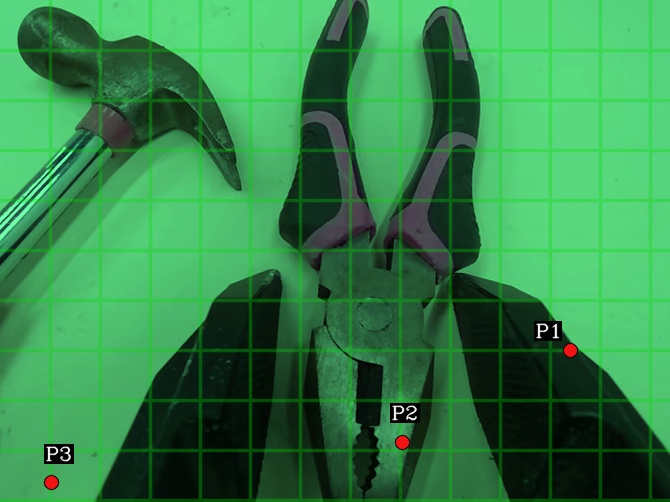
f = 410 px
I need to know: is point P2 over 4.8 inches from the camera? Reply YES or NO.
NO.
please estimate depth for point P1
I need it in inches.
About 2.6 inches.
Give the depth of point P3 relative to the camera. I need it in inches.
About 3.2 inches.
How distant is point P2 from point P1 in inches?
About 1.3 inches.
